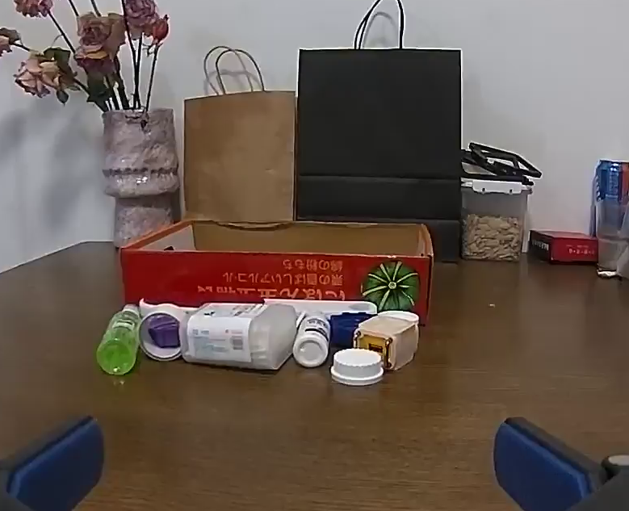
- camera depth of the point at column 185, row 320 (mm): 490
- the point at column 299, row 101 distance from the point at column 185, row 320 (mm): 525
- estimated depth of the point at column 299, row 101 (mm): 917
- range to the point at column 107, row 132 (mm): 962
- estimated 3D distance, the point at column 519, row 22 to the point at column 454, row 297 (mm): 534
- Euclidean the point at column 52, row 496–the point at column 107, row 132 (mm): 951
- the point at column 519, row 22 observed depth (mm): 928
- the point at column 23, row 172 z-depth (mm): 1134
